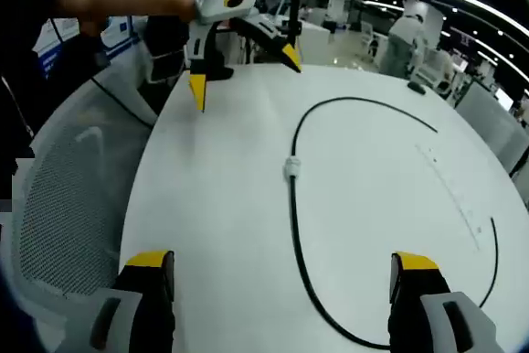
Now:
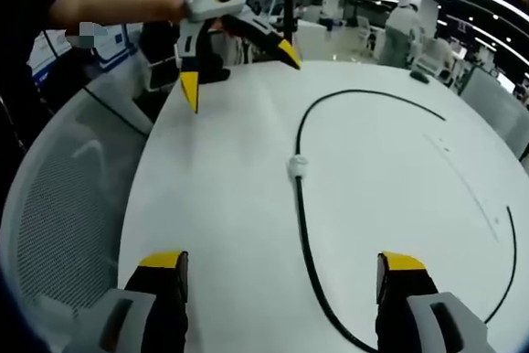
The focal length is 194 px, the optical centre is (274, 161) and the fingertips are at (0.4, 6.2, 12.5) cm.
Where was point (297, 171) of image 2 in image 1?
[291, 171]
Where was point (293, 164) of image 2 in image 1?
[288, 164]
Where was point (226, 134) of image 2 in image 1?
[227, 133]
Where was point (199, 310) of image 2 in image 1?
[187, 307]
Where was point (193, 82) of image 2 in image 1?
[201, 84]
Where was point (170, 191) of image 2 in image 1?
[170, 187]
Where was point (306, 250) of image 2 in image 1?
[297, 247]
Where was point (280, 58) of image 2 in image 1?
[282, 60]
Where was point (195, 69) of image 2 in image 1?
[202, 72]
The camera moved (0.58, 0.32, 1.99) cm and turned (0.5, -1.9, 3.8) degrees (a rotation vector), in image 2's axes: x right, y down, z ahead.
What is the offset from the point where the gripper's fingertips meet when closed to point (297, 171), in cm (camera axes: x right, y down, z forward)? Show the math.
In image 1: (291, 171)
Lens distortion: small
With the camera's turn undone = (291, 171) rotated by (-0.5, 1.9, -3.8) degrees = (298, 171)
Parallax in x = 298 − 297 = 1 px, too small to triangulate
Depth ≈ 25.6 cm
Right of the camera = (x − centre x) × depth ÷ focal length = (297 − 274) × 25.6 ÷ 194 = 3.0 cm
Down from the camera = (y − centre y) × depth ÷ focal length = (171 − 161) × 25.6 ÷ 194 = 1.3 cm
From the fingertips = (right, down, depth) − fingertips = (3.0, 1.3, 25.6) − (0.4, 6.2, 12.5) = (2.6, -4.9, 13.1) cm
Between the fingers? no
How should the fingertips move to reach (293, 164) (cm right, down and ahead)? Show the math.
In image 1: (288, 164)
Lens distortion: small
With the camera's turn undone = (288, 164) rotated by (-0.5, 1.9, -3.8) degrees = (295, 165)
Parallax in x = 295 − 293 = 2 px, too small to triangulate
Depth ≈ 26.3 cm
Right of the camera = (x − centre x) × depth ÷ focal length = (293 − 274) × 26.3 ÷ 194 = 2.6 cm
Down from the camera = (y − centre y) × depth ÷ focal length = (164 − 161) × 26.3 ÷ 194 = 0.4 cm
From the fingertips = (right, down, depth) − fingertips = (2.6, 0.4, 26.3) − (0.4, 6.2, 12.5) = (2.2, -5.8, 13.8) cm
Between the fingers? no
